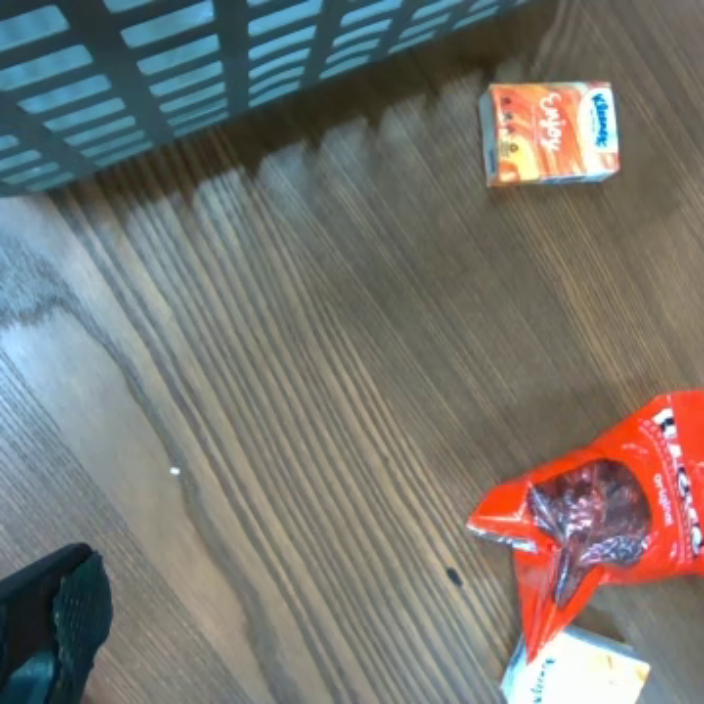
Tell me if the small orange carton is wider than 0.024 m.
Yes
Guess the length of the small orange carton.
Approximately 0.078 m
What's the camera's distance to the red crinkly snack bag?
Approximately 0.343 m
